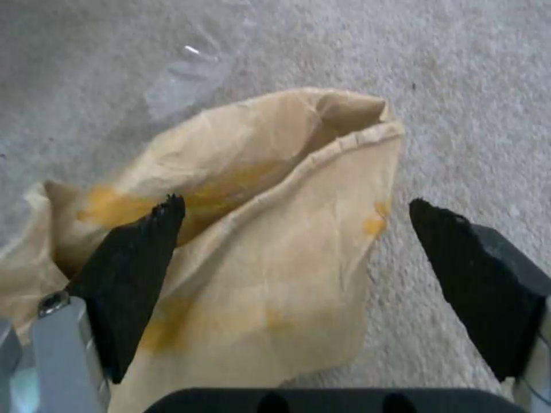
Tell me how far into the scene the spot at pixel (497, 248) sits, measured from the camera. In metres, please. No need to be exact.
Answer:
0.09 m
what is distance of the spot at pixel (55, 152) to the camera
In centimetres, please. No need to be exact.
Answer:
19 cm
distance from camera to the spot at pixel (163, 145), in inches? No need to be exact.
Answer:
5 in
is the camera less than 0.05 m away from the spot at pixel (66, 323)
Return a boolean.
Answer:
False
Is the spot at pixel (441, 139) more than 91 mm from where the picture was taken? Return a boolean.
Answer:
True
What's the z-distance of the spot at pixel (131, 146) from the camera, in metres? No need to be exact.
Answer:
0.20 m
